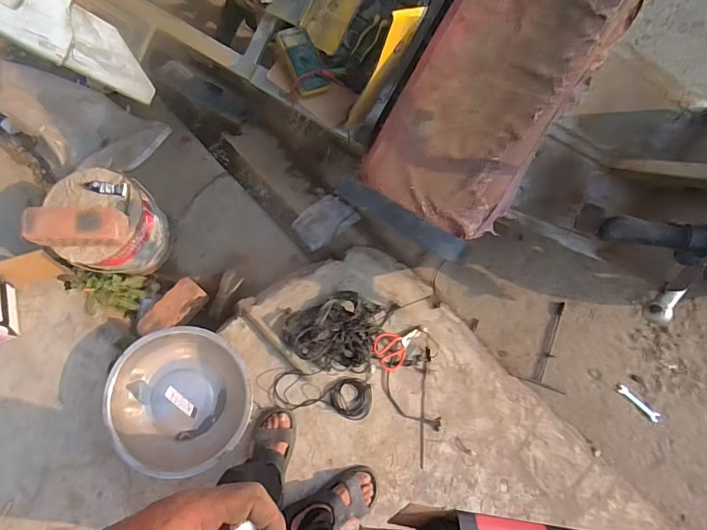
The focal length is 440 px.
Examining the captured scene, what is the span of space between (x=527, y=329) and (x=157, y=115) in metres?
1.57

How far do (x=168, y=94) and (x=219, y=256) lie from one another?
2.259 ft

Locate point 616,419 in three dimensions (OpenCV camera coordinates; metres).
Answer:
(0.821, 0.486, 1.462)

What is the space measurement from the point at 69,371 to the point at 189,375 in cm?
34.3

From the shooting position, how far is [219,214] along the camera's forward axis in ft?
5.29

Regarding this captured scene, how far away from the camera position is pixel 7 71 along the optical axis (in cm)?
157.4

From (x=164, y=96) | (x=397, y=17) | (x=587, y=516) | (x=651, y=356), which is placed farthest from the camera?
(x=164, y=96)

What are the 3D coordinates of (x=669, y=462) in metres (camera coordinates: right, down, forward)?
(0.966, 0.607, 1.442)

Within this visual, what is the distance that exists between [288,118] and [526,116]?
865 millimetres

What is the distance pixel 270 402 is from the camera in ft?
4.23

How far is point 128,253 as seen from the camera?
1.30 meters

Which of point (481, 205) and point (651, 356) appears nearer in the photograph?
point (481, 205)

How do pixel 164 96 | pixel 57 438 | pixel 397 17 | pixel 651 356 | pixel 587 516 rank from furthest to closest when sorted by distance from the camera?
1. pixel 164 96
2. pixel 651 356
3. pixel 587 516
4. pixel 57 438
5. pixel 397 17

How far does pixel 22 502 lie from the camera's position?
112.1 centimetres

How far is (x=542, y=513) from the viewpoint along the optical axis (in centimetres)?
133.5

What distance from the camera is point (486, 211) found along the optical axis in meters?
1.02

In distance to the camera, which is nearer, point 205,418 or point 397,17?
point 397,17

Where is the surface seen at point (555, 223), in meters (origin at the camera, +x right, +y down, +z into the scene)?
(0.611, -0.126, 1.406)

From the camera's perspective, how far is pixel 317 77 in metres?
1.15

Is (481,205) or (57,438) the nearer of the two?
(481,205)

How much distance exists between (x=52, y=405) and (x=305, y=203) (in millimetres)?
1004

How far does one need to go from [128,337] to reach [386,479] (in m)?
0.89

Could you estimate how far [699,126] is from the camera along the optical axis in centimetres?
133.4
